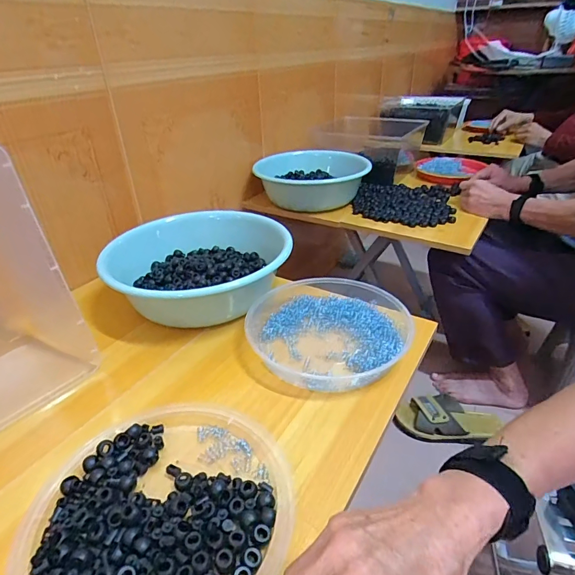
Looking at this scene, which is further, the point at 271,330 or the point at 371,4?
the point at 371,4

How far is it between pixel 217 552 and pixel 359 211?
2.634 feet

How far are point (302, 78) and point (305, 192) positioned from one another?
37.1 cm

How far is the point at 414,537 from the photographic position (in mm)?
237

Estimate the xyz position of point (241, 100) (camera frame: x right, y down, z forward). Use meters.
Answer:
(-0.110, -0.450, 0.956)

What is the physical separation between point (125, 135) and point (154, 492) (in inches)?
24.49

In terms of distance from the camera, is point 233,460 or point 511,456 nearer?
point 511,456

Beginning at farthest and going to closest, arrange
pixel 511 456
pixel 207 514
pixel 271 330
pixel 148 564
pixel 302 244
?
pixel 302 244, pixel 271 330, pixel 207 514, pixel 148 564, pixel 511 456

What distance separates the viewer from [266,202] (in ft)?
3.459

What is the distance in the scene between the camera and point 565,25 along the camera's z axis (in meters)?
1.840

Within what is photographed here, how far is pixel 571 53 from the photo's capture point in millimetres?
1815

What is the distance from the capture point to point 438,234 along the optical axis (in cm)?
86.5

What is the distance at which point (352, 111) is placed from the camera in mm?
1598

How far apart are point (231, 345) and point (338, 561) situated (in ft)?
1.204

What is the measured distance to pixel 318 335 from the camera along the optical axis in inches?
22.76

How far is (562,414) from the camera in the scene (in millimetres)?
306

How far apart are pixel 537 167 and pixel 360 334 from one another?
4.744 feet

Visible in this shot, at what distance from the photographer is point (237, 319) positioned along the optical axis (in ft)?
2.017

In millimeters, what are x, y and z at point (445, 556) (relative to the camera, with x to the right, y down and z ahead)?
(92, 157, 231)

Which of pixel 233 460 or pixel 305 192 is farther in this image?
pixel 305 192

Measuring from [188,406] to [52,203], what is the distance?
16.72 inches

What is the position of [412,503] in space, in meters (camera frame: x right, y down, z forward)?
(0.083, 0.144, 0.265)

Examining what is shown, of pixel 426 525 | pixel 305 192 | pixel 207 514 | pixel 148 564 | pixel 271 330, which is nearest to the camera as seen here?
pixel 426 525
